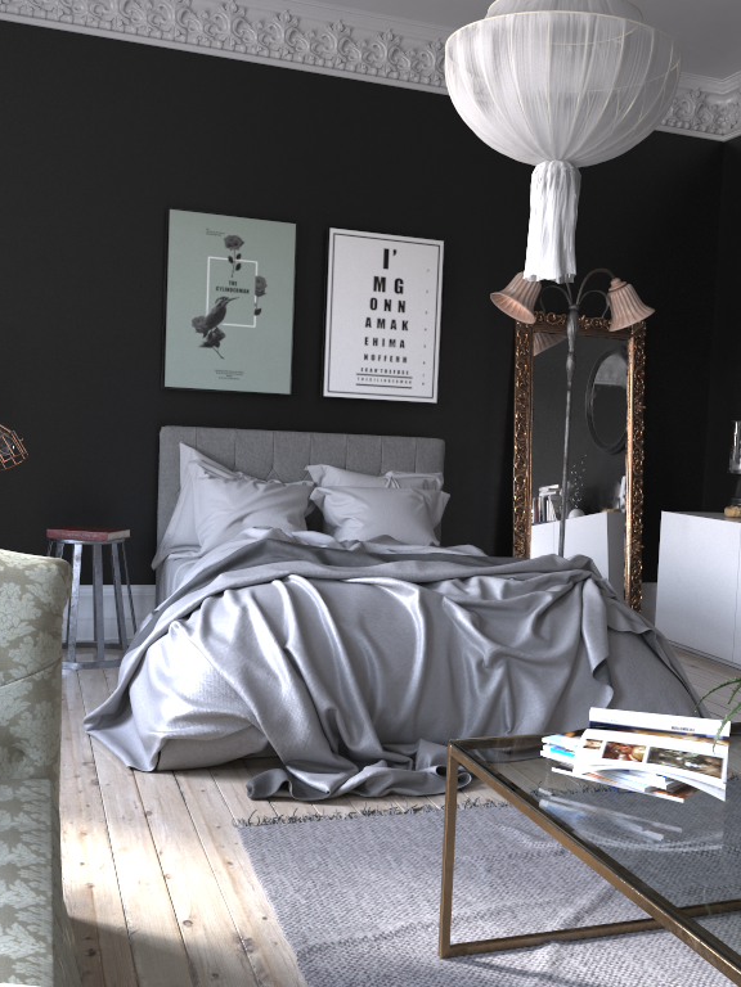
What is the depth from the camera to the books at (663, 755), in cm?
251.6
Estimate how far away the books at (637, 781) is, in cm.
254.0
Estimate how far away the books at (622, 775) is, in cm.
256.1
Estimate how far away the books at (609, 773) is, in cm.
257.9
